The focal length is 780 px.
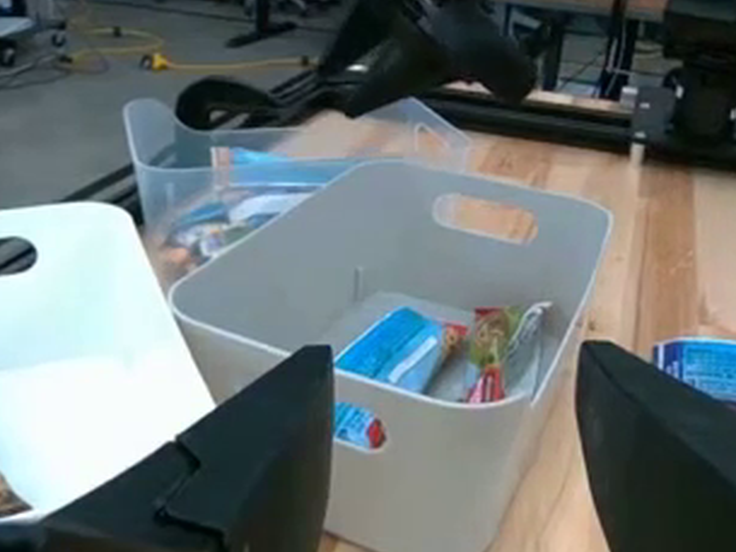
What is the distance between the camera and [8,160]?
9.325 feet

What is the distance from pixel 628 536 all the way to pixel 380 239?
1.176 feet

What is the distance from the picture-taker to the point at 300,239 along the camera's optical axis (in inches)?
15.11

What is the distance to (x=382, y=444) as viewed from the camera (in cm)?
26.2

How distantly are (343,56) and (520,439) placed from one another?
12.09 inches

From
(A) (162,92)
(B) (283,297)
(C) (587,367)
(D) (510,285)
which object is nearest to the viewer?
(C) (587,367)

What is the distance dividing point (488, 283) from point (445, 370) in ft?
0.22

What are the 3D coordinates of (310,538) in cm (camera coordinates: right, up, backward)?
(-0.7, -3.0, -9.0)

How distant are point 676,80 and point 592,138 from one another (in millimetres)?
103

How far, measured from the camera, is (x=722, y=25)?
613 millimetres

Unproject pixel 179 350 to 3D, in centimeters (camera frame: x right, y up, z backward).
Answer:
(-6.3, -2.5, -26.5)

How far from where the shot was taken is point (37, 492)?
1.015ft

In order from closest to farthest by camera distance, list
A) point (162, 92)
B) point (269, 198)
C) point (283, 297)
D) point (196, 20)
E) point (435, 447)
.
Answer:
1. point (435, 447)
2. point (283, 297)
3. point (269, 198)
4. point (162, 92)
5. point (196, 20)

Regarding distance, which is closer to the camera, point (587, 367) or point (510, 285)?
point (587, 367)

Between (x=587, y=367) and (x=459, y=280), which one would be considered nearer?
(x=587, y=367)

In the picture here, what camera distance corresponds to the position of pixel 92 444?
33.4 centimetres

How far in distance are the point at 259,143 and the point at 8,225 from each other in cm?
32.0

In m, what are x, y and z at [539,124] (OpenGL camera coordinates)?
(0.164, 0.145, -0.737)

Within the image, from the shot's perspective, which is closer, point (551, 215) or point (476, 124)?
point (551, 215)

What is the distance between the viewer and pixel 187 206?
47.7 centimetres

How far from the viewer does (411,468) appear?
261mm

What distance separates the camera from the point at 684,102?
68.8cm

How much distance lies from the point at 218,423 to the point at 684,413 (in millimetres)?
48
